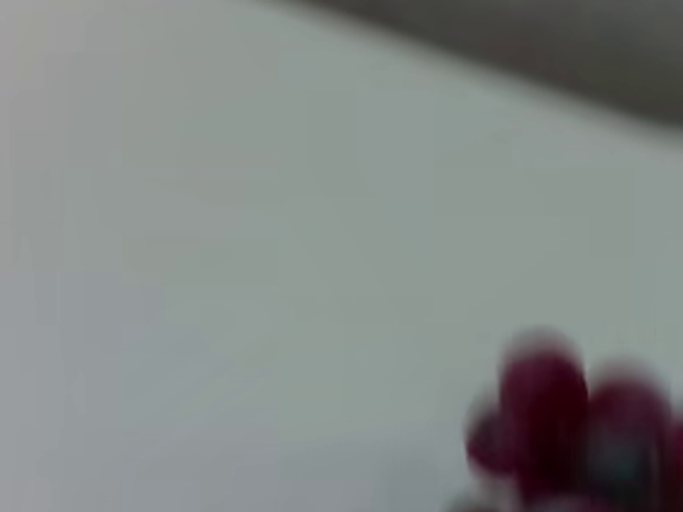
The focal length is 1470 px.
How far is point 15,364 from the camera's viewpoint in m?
0.39

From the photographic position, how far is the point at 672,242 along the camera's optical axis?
17.65 inches

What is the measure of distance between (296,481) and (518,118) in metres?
0.18

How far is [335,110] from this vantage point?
1.622 ft

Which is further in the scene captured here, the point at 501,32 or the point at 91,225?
the point at 501,32

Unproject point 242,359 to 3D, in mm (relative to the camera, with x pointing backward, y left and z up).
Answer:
(-399, 27, -28)

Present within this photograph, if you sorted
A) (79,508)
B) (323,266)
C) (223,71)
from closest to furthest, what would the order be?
(79,508), (323,266), (223,71)

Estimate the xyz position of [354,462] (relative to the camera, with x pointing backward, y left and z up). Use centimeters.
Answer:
(-37.2, -0.3, -5.2)

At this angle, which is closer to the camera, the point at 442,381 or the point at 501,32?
the point at 442,381

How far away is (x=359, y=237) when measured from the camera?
44.3cm

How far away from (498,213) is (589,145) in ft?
0.16

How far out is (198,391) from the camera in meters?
0.39

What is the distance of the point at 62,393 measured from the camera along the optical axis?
385 mm

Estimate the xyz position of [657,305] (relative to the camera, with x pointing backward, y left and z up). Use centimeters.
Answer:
(-42.5, -9.0, -1.4)

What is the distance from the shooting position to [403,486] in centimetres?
36.7

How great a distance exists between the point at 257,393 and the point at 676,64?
0.19 m

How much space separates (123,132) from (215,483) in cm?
15.5

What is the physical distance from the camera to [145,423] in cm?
37.9

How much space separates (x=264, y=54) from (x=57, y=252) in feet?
0.42

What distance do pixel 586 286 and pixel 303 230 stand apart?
85 mm

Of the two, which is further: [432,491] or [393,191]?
[393,191]

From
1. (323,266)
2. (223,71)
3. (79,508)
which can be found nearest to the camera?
(79,508)

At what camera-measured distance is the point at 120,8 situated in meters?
0.54
